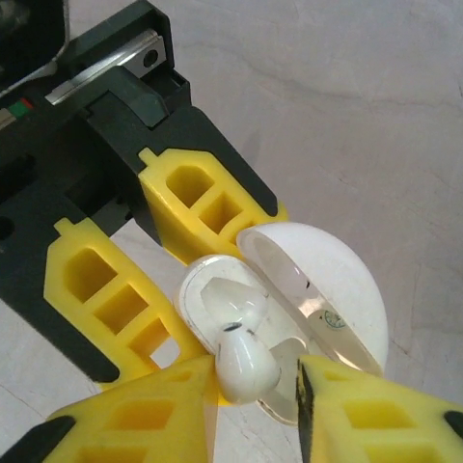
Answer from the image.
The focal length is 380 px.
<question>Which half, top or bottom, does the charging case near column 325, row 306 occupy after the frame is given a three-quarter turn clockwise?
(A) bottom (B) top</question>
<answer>B</answer>
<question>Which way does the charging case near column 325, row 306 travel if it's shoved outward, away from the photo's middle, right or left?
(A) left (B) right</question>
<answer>B</answer>
